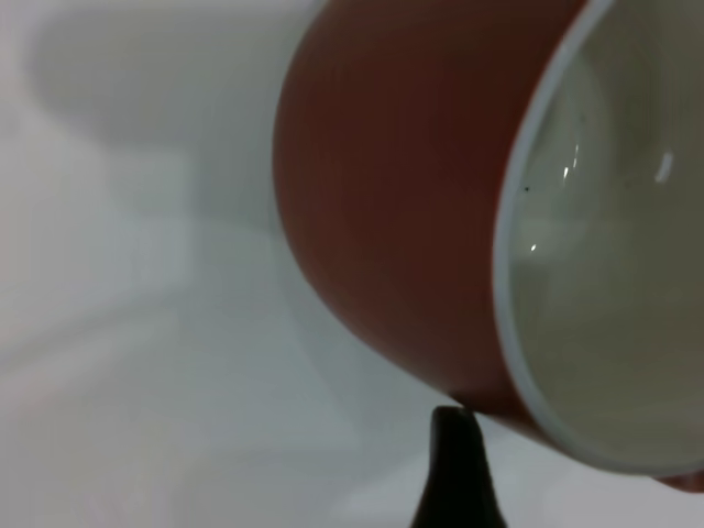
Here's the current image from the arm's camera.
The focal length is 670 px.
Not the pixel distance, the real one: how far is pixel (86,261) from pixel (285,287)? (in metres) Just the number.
0.045
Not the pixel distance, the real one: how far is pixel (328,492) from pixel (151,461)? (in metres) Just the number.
0.049
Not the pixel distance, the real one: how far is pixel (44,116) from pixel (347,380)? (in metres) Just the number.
0.094
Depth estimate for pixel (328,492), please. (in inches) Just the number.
7.2
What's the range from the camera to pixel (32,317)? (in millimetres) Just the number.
144
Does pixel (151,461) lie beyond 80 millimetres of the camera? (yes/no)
yes
